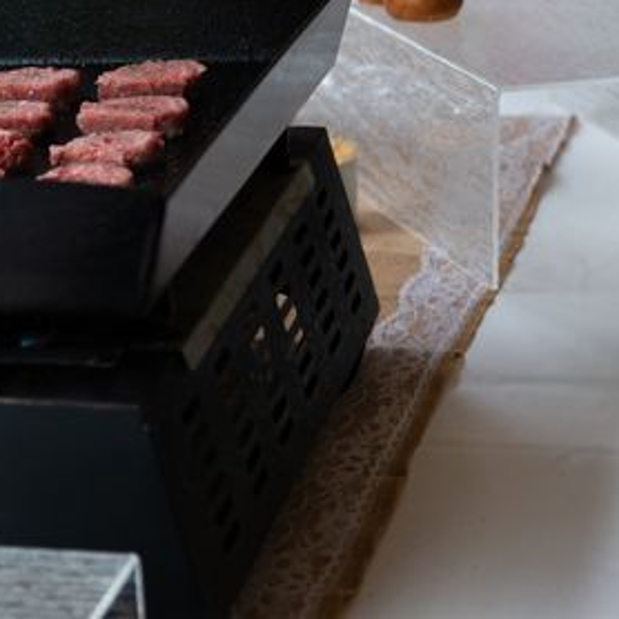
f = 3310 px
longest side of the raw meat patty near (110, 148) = 0.07 m
